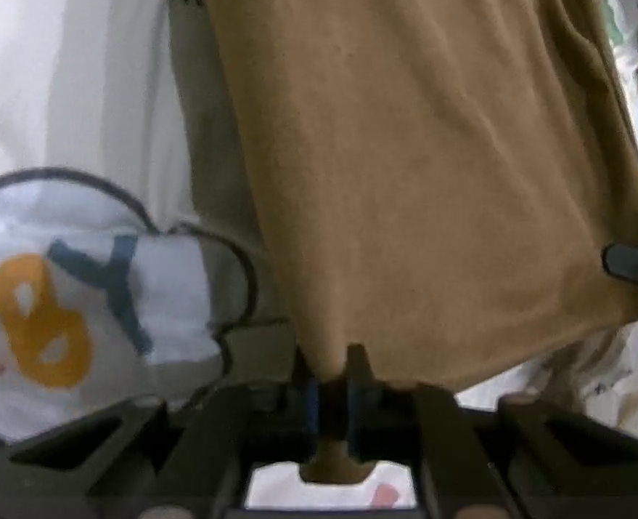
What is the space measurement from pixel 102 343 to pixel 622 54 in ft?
1.314

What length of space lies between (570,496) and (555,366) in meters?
0.293

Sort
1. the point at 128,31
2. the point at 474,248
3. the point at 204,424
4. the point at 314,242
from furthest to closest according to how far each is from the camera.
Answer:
1. the point at 474,248
2. the point at 128,31
3. the point at 314,242
4. the point at 204,424

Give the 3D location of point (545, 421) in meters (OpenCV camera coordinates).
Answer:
(0.038, 0.028, 0.081)

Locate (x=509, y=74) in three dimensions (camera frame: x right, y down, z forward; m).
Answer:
(0.087, -0.084, 0.222)

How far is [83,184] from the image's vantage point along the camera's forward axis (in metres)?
0.165

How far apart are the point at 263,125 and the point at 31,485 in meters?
0.107

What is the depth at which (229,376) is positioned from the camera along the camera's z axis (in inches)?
7.63

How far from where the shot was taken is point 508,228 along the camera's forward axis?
0.727 ft

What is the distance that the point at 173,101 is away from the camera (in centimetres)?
18.1

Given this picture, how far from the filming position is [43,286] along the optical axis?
15.8 centimetres

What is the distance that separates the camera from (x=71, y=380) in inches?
6.47

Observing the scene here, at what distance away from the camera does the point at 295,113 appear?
5.58 inches

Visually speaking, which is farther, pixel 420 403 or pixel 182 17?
pixel 182 17

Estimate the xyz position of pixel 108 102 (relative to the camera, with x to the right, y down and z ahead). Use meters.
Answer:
(-0.073, -0.053, 0.168)

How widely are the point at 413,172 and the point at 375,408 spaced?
115 millimetres

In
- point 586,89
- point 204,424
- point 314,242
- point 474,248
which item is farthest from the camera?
point 586,89

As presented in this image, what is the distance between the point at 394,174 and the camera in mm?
189

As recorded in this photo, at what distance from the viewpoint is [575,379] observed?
0.343 m

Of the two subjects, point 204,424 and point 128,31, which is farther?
point 128,31

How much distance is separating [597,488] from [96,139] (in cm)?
17.2

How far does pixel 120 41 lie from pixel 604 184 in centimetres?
28.1

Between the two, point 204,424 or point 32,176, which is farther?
point 32,176
